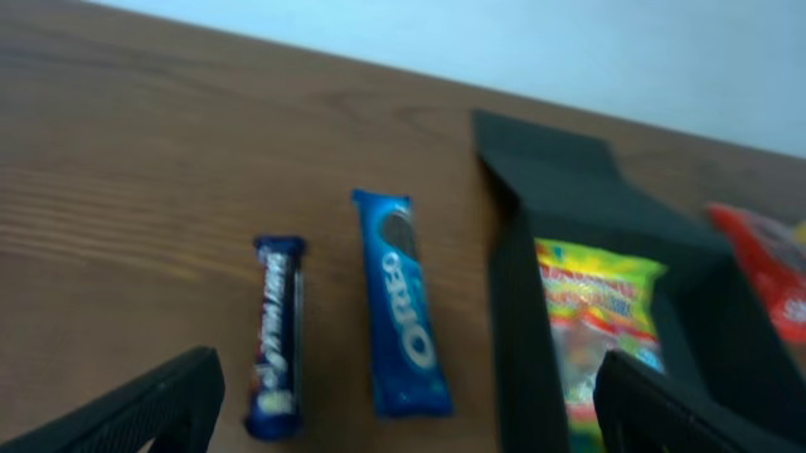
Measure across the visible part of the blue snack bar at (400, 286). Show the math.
Actual size ≈ 16.6 cm
Edges: (391, 196), (414, 414)
Size in the image = √((414 − 391)² + (414 − 196)²) = 219 px
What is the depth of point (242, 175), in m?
0.376
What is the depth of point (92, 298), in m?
0.279
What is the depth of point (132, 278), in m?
0.294
